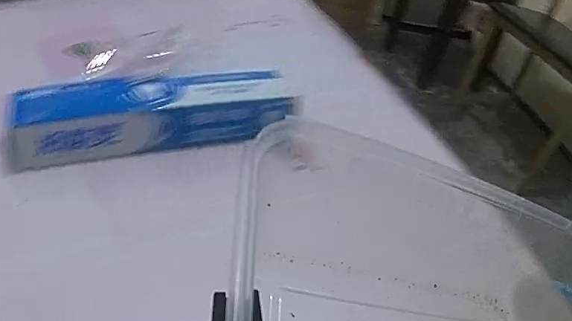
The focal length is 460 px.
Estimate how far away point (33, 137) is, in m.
0.281
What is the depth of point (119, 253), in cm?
25.7
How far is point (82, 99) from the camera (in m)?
0.293
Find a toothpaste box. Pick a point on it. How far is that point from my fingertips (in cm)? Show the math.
Where the fingertips would meet: pixel (227, 316), depth ≈ 13.1 cm
Toothpaste box: pixel (117, 115), depth ≈ 29.1 cm
Ahead = object depth - fingertip depth = 29.1 - 13.1 = 16.0 cm
Right of the fingertips ≈ -7.3 cm
Down from the fingertips ≈ -8.9 cm
Distance = √(ahead² + right² + down²) = √(16.0² + (-7.3)² + (-8.9)²) = 19.7 cm
